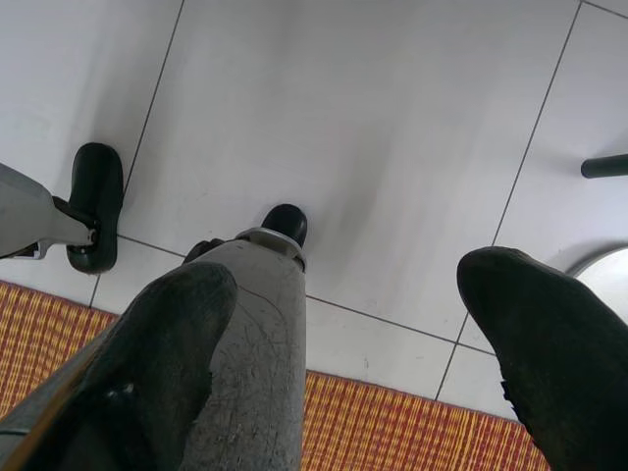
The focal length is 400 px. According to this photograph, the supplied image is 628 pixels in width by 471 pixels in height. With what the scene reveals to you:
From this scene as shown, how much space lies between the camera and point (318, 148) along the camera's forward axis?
1.884 ft

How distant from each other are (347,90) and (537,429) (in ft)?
1.809

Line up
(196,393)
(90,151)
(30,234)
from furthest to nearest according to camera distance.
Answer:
(90,151)
(30,234)
(196,393)

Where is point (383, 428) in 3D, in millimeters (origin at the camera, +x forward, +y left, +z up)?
(600, -106, -309)

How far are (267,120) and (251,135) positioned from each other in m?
0.032

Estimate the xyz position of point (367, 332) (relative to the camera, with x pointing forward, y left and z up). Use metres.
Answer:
(0.597, -0.081, -0.160)

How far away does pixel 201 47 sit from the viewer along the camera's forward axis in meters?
0.563

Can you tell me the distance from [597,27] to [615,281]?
1.235ft

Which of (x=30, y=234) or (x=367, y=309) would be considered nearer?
(x=30, y=234)

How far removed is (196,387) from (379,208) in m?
0.521

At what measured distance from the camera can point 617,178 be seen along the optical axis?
599 mm

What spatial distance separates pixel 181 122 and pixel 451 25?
1.358 feet

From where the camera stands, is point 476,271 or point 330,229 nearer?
point 476,271

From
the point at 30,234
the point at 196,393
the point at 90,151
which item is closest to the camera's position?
the point at 196,393

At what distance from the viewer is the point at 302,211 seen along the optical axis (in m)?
0.578

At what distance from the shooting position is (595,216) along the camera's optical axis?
1.971 feet

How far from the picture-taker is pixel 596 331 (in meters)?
0.064

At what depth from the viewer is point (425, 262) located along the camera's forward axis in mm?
589

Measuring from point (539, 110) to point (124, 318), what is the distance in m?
0.657

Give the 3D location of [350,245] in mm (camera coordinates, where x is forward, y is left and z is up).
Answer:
(582, -54, -29)

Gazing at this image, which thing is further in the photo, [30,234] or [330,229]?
[330,229]

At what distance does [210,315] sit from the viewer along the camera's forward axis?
0.285 ft

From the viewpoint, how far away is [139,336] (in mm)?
66
